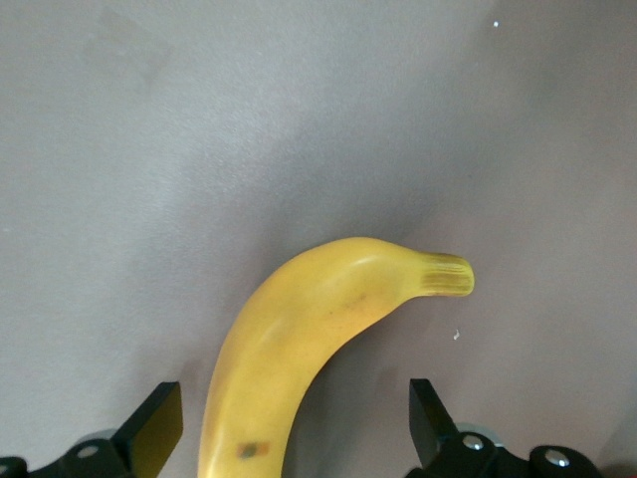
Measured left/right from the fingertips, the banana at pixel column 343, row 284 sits 1.9 centimeters to the right.
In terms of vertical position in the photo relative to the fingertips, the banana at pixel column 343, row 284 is further up.
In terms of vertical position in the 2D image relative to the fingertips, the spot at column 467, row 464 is further down.
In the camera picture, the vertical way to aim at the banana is up.
